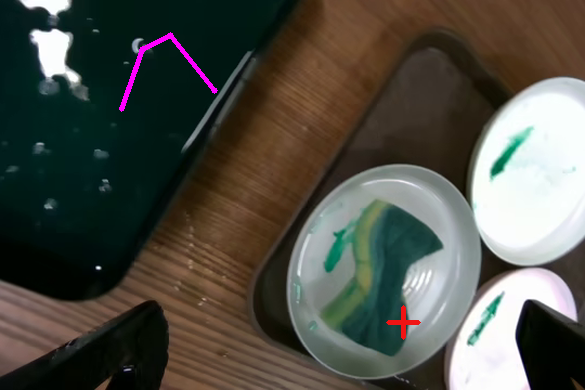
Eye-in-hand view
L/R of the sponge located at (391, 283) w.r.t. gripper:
right
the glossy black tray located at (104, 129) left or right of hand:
left
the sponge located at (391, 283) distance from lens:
30.7 cm
